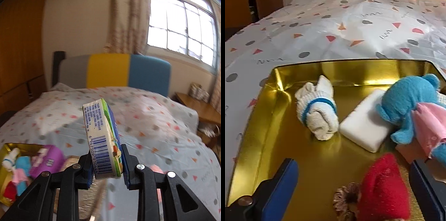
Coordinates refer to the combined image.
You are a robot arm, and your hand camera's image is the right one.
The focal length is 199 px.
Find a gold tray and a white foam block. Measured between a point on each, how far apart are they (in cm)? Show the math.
Gold tray: pixel (257, 140), depth ~ 24.1 cm
White foam block: pixel (365, 123), depth ~ 26.1 cm
Difference across the image ~ 14.6 cm
Depth difference = 26.1 - 24.1 = 2.0 cm
Total distance = sqrt(difference across the image**2 + depth difference**2) = sqrt(14.6**2 + 2.0**2) = 14.7 cm
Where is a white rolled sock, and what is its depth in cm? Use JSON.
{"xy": [317, 108], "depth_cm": 23.5}
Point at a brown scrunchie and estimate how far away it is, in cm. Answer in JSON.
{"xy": [346, 200], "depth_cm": 19.8}
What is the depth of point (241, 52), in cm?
48.1
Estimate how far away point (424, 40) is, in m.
0.514
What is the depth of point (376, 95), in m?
0.292
